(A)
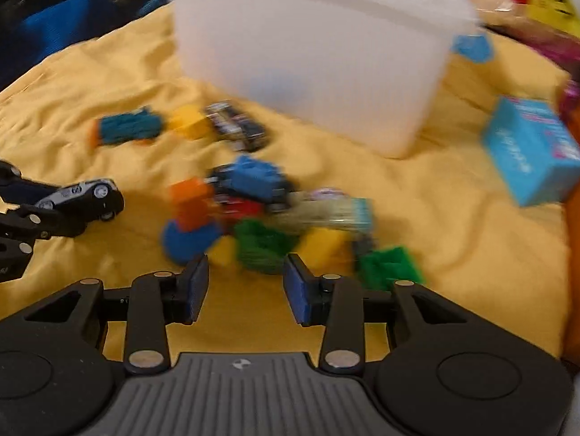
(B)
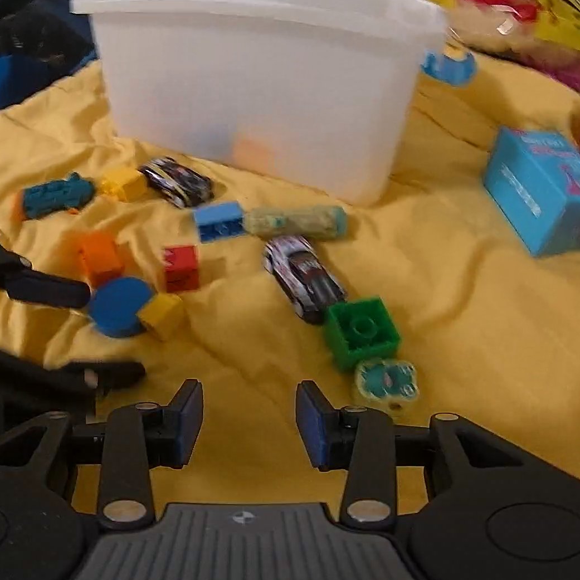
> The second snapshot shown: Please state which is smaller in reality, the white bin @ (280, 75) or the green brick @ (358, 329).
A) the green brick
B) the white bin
A)
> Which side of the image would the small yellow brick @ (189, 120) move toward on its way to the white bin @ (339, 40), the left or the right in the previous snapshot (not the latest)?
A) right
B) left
A)
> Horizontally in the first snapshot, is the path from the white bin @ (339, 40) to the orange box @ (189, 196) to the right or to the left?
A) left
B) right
A)
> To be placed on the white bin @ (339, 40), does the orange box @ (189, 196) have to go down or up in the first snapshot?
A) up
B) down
A)
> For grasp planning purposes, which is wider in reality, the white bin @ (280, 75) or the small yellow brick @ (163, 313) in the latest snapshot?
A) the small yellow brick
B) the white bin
B)
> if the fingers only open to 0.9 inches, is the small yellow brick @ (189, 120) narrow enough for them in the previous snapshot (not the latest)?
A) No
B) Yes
A)
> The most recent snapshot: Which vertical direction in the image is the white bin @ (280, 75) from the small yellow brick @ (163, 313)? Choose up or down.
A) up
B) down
A)
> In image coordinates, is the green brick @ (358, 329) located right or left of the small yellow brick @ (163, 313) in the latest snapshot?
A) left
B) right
B)
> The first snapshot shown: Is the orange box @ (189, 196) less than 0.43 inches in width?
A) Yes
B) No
B)
